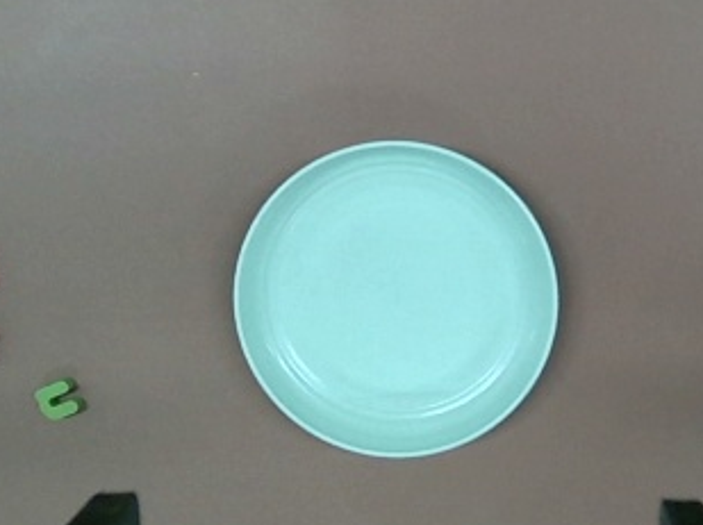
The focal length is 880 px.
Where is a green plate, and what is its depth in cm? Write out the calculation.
Position in the image: (394, 298)
Edges: (233, 300), (560, 300)
Size in pixels = 560 − 233 = 327 px
Physical size ≈ 20.1 cm
Depth = focal length × physical size ÷ size in pixels = 880 × 20.1 ÷ 327 = 54.1 cm
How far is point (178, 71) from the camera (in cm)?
55.1
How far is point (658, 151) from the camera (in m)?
0.548
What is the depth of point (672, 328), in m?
0.561
